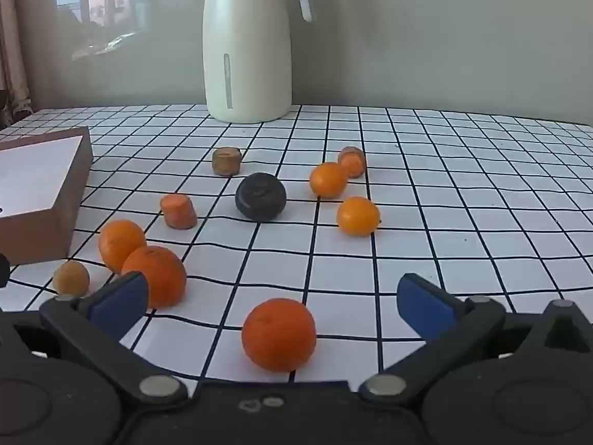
The segment joining the dark round fruit near (261, 194) and the larger orange near (121, 236) has a length of 121mm.
The dark round fruit is roughly 42mm across.
The estimated depth of the larger orange near (121, 236) from the camera is 247mm.
The estimated depth of the dark round fruit from the camera is 318mm.
